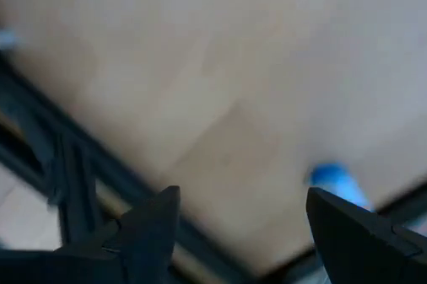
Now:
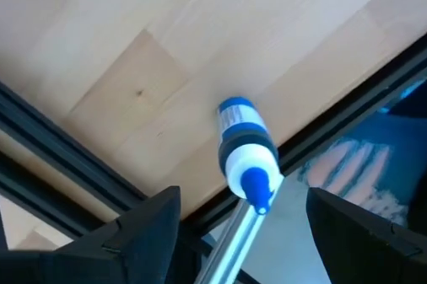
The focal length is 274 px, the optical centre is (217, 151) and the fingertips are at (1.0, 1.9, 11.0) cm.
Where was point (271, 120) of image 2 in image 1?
[364, 185]
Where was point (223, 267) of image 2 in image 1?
out of view
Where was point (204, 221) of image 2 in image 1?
[287, 279]
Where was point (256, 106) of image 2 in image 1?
[349, 171]
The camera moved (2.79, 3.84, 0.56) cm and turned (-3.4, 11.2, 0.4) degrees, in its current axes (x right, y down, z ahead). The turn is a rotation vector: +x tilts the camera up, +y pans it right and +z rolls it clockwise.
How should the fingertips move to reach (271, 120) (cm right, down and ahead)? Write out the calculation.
In image 1: (364, 185)
Lens distortion: small
With the camera's turn undone = (364, 185) rotated by (3.4, -11.2, -0.4) degrees = (300, 166)
Parallax in y = 166 - 120 = 46 px
Pixels from centre = 166 - 151 = 15 px
Depth = (focal length * move down - pixels from centre * move ahead) / parallax = (274 * 3.84 - 15 * 0.56) / 46 = (1052.16 - 8.4) / 46 = 1043.76 / 46 = 22.7 cm
Right of the camera = (x - centre x) * depth / focal length = (271 - 217) * 22.7 / 274 = 4.5 cm
Down from the camera = (y - centre y) * depth / focal length = (120 - 151) * 22.7 / 274 = -2.6 cm
Offset = (right, down, depth) - fingertips = (4.5, -2.6, 22.7) - (1.0, 1.9, 11.0) = (3.5, -4.5, 11.7) cm
Between the fingers? no
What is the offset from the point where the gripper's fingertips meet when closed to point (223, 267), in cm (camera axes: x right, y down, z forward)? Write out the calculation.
In image 1: out of view, so can't triangulate
Estimated depth: about 20.5 cm
Right of the camera = (x - centre x) * depth / focal length = (223 - 217) * 20.5 / 274 = 0.4 cm
Down from the camera = (y - centre y) * depth / focal length = (267 - 151) * 20.5 / 274 = 8.7 cm
Offset = (right, down, depth) - fingertips = (0.4, 8.7, 20.5) - (1.0, 1.9, 11.0) = (-0.6, 6.8, 9.5) cm
Between the fingers? no
